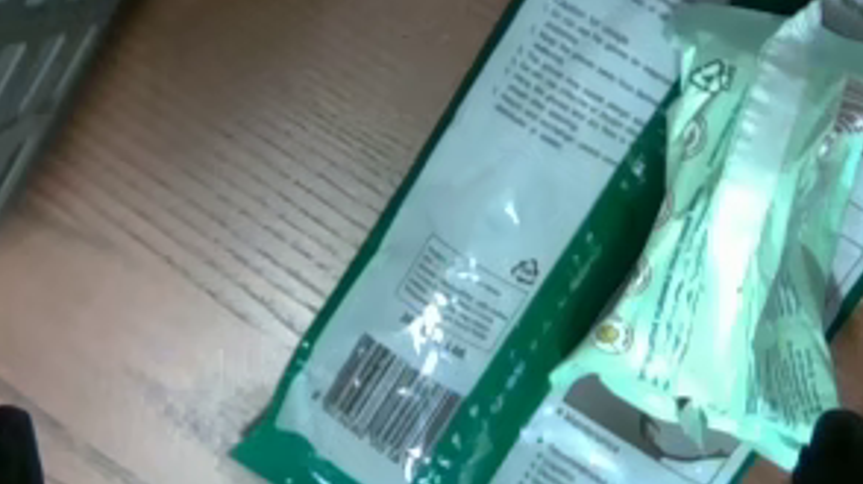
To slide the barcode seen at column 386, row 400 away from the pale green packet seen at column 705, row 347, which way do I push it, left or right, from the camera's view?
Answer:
left
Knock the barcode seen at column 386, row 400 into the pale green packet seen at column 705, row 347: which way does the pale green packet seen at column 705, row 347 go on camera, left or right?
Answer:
right
